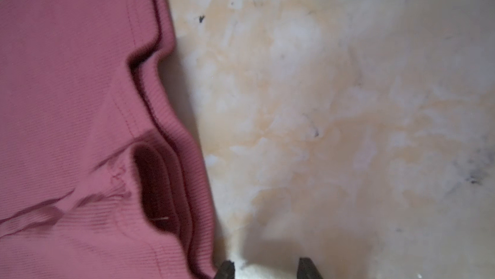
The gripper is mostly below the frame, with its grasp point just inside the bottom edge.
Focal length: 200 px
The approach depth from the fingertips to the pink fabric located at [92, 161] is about 4.6 centimeters.
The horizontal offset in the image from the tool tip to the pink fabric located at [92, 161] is 10.2 centimeters left.
